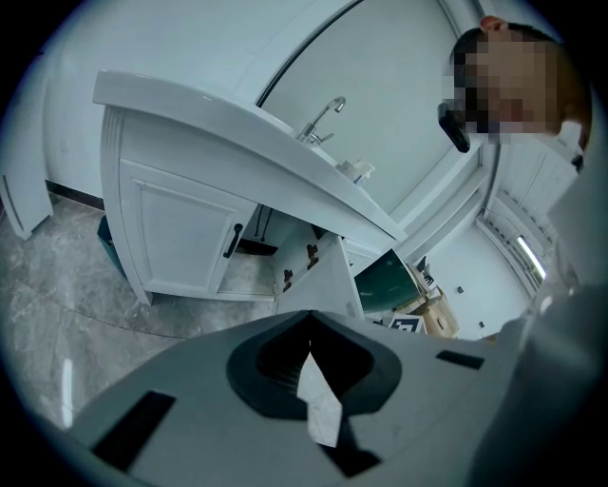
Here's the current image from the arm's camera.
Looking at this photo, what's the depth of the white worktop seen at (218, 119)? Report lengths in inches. 5.2 in.
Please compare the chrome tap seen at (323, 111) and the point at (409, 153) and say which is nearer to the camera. Going with the chrome tap seen at (323, 111).
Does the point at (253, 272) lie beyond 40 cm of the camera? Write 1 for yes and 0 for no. 1
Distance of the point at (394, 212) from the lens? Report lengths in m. 1.453 m from the camera.
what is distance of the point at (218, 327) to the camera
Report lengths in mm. That's 564 mm.
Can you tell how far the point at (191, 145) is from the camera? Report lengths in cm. It's 16.1 cm away.
